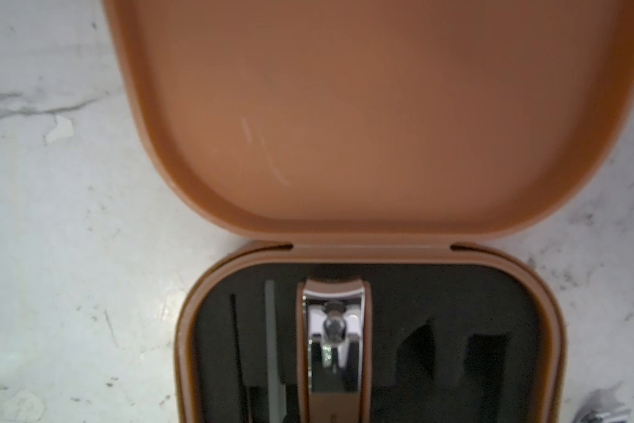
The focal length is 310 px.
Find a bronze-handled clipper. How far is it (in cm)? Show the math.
Position in the image: (332, 304)
Opposite edges: (299, 408), (369, 408)
Apparent size = 369 − 299 = 70 px
Actual size ≈ 1.8 cm
Depth = focal length × actual size ÷ apparent size = 310 × 1.8 ÷ 70 = 8.0 cm
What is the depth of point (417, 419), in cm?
9.8
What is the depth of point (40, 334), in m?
0.108
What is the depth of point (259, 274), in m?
0.086
